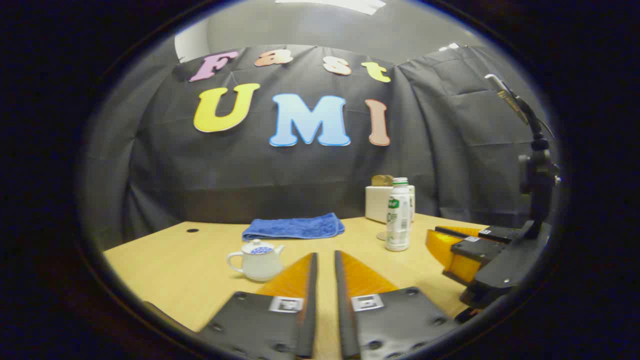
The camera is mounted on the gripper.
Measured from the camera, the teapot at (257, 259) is 8.7 in away.
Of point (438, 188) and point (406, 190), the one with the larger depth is point (438, 188).
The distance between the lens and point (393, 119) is 30.2 in.
